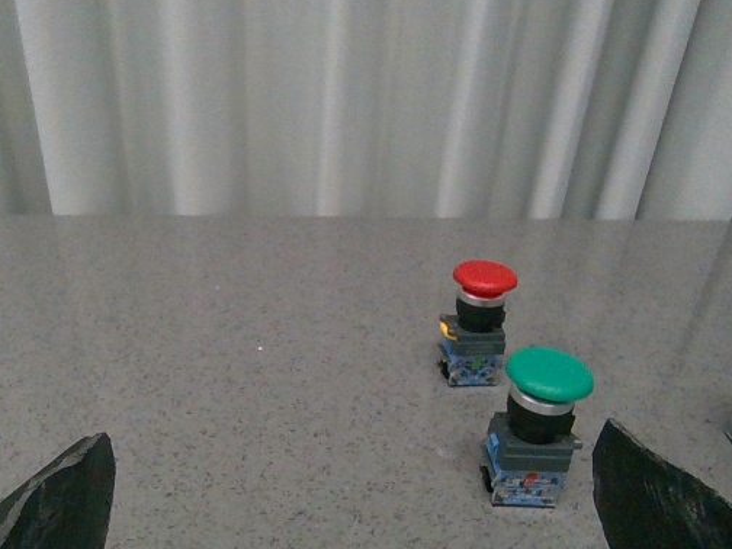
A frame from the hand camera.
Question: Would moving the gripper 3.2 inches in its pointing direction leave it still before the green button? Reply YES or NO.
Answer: YES

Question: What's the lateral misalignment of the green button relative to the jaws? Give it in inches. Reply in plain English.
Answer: The left/right displacement of the green button relative to the tool tip is 4.0 inches right.

